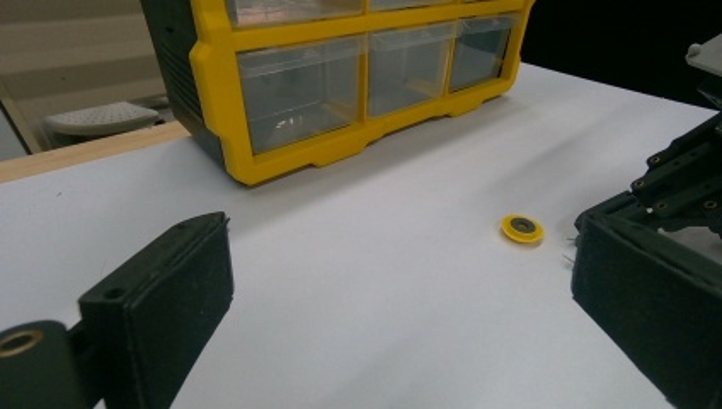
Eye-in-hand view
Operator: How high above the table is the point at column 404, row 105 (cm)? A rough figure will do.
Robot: It's 3 cm up.
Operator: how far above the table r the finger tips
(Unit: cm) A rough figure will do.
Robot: I'd estimate 10 cm.
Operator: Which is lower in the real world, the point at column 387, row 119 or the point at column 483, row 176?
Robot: It's the point at column 483, row 176.
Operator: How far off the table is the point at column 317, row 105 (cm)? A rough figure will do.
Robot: It's 5 cm up.
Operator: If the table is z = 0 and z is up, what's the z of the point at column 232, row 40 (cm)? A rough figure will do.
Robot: It's 12 cm up.
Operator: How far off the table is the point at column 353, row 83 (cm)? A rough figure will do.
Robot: Its height is 6 cm.
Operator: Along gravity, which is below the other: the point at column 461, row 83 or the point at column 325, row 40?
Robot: The point at column 461, row 83 is lower.
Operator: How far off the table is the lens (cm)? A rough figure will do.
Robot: The camera is at 17 cm.
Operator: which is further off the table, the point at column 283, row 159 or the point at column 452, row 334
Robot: It's the point at column 283, row 159.
